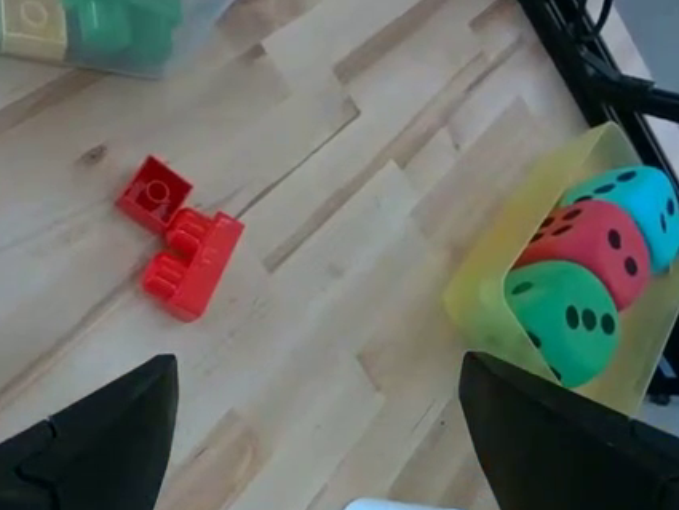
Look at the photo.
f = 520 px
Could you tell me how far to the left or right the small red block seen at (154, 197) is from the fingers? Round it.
8 cm left.
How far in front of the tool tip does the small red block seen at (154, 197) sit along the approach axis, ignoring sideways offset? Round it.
21 cm.
